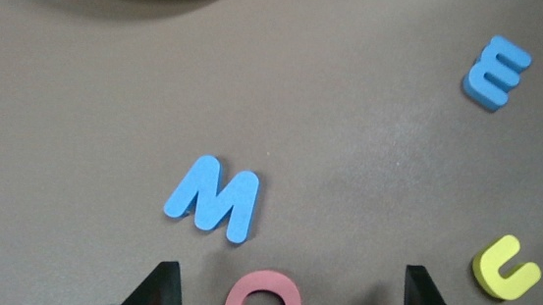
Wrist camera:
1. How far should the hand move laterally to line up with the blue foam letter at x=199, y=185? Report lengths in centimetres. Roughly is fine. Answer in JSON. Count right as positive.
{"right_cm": -4}
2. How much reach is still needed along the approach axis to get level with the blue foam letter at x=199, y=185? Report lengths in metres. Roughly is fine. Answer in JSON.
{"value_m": 0.01}
